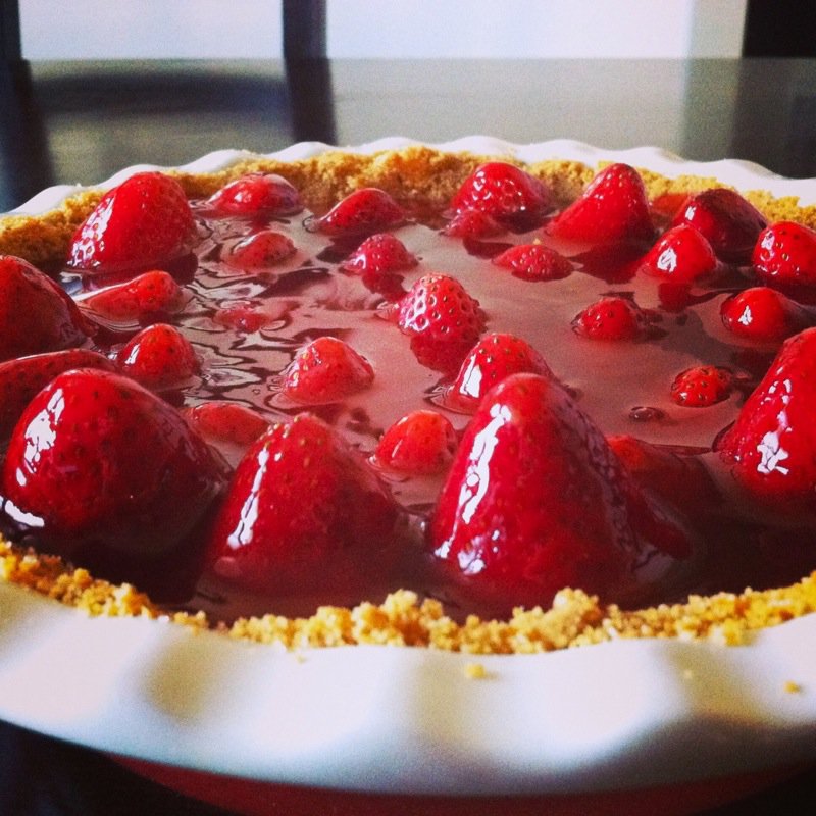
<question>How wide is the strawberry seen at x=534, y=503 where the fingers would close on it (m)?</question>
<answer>0.035 m.</answer>
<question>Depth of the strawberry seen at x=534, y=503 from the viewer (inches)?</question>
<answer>9.7 in.</answer>
